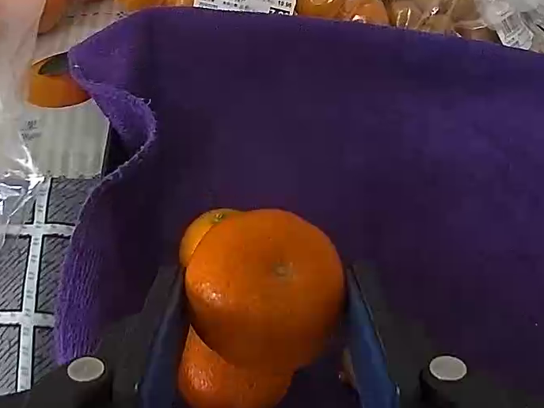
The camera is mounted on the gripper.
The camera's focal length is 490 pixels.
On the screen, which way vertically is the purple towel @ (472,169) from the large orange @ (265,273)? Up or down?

up

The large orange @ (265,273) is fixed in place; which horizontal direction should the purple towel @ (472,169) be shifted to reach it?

left

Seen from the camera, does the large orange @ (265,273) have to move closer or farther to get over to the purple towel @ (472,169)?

farther

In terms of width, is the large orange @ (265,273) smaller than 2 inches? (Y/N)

Y

